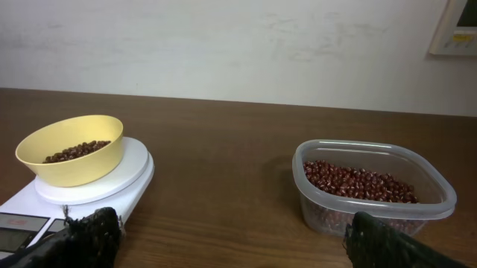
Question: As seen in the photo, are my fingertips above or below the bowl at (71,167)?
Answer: Below

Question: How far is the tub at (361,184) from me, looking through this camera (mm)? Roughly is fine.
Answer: 311 millimeters

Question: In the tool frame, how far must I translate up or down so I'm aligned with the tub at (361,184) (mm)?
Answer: Down by 118 millimeters

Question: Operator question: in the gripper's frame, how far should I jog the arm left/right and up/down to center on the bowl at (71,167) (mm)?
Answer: Left by 186 millimeters, down by 76 millimeters

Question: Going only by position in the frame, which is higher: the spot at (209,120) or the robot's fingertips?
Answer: The spot at (209,120)

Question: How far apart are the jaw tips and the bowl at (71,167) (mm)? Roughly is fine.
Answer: 254 millimeters

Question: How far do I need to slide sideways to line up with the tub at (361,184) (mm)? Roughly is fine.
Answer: Right by 161 millimeters

